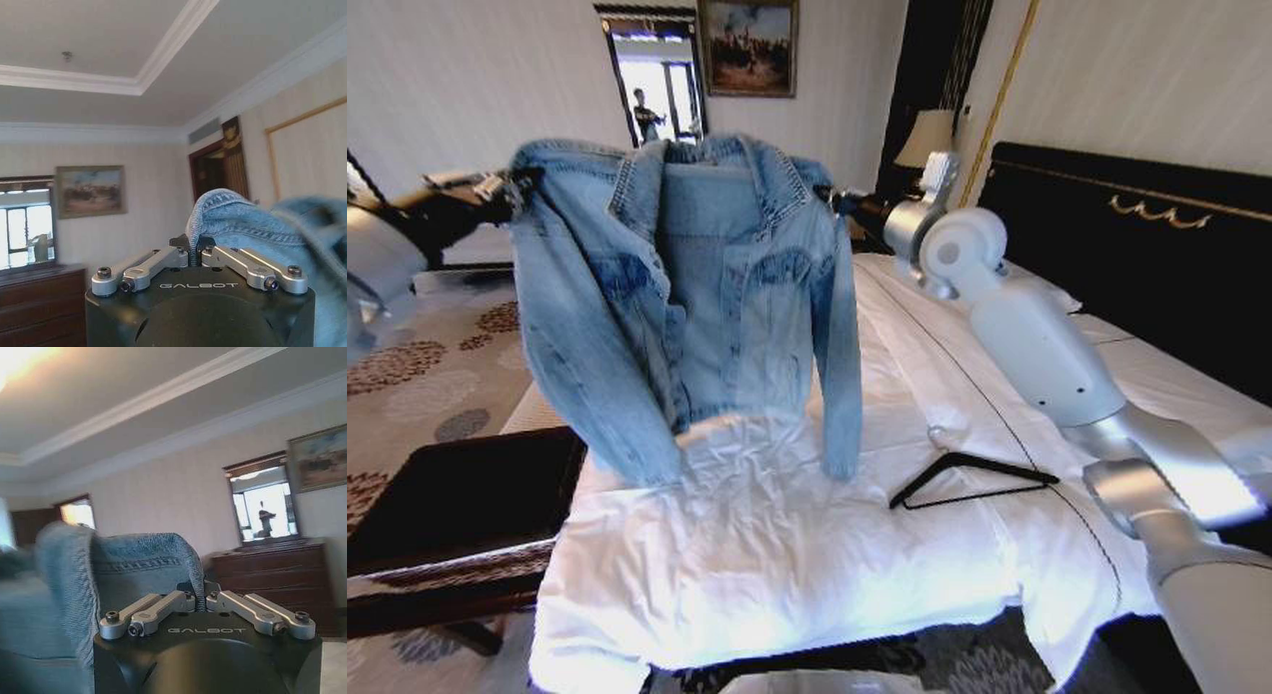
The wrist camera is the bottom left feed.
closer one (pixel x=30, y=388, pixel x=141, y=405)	pixel x=30, y=388
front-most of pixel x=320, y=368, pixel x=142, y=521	pixel x=320, y=368
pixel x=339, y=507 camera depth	9.7 ft
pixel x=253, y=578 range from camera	9.7 ft
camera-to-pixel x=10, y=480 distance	14.7 ft
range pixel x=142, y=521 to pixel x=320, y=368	9.3 ft
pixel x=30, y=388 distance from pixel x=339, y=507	10.3 ft
